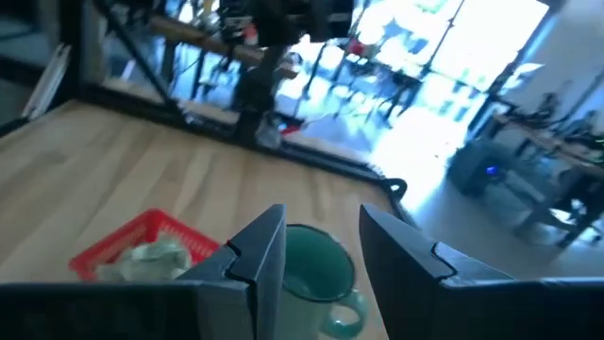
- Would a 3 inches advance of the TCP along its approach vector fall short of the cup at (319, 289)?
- Yes
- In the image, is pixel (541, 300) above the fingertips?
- No
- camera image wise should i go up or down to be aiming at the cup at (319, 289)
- Down
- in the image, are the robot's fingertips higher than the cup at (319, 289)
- Yes
